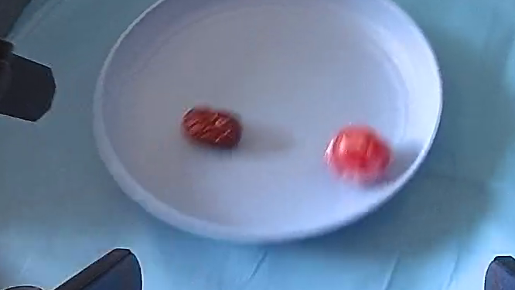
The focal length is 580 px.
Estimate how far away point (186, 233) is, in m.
0.290
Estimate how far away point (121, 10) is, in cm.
37.4
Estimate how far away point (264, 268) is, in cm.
28.0
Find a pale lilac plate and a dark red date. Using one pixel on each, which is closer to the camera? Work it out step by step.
Pale lilac plate: pixel (271, 39), depth ≈ 36.0 cm
Dark red date: pixel (211, 126), depth ≈ 30.9 cm
Compare the depths: 30.9 < 36.0
Closer to the camera: dark red date
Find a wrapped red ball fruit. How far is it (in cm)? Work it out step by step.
Pixel: (356, 152)
Edges: (329, 143), (389, 166)
Size in the image = √((389 - 329)² + (166 - 143)²) = 64 px
Real size ≈ 3.2 cm
Depth = focal length · real size / size in the image = 580 · 3.2 / 64 = 29.0 cm
